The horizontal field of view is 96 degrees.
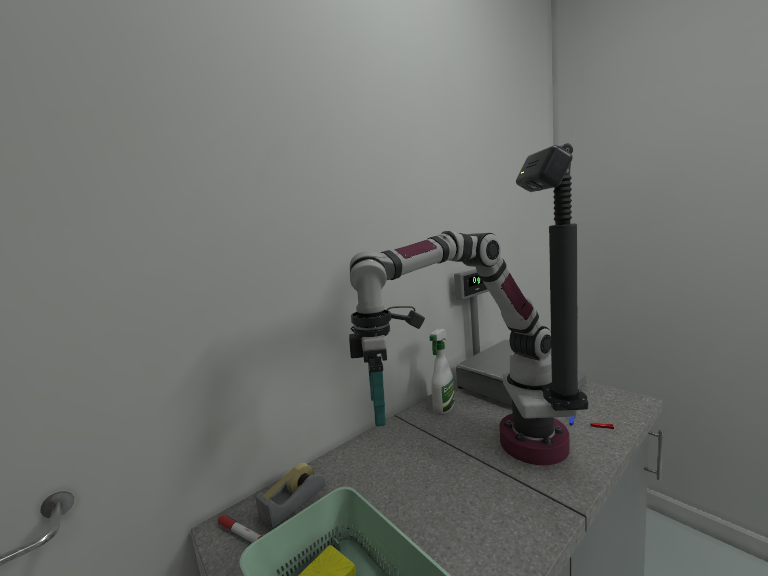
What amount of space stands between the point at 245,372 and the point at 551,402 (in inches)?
27.70

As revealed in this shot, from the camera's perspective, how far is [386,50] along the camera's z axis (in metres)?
1.012

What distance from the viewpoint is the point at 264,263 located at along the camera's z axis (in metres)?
0.822

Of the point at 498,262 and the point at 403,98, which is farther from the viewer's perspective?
the point at 403,98

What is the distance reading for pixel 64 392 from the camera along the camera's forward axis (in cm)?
60.8

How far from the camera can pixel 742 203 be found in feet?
4.142

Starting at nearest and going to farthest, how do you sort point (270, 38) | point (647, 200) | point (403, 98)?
point (270, 38) < point (403, 98) < point (647, 200)

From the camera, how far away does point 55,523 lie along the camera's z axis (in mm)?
559

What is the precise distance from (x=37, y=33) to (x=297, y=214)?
0.516 m

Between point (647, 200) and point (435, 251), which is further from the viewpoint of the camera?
point (647, 200)

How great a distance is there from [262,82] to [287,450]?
903 millimetres

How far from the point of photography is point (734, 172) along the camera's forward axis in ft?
4.145

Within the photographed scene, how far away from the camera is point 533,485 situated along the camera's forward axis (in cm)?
77.6

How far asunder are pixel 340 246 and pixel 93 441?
66.2cm

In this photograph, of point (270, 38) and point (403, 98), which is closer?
point (270, 38)

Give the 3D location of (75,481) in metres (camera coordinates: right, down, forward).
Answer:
(-0.563, 0.353, 0.626)

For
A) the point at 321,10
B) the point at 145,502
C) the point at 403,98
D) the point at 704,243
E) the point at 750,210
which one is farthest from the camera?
the point at 704,243

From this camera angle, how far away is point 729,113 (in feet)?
4.087

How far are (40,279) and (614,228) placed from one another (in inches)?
76.59

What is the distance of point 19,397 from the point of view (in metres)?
0.572

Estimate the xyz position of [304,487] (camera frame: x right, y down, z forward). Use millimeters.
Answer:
(-183, 459, 789)

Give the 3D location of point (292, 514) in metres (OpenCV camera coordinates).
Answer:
(-0.204, 0.504, 0.764)

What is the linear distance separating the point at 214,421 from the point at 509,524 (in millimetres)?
661
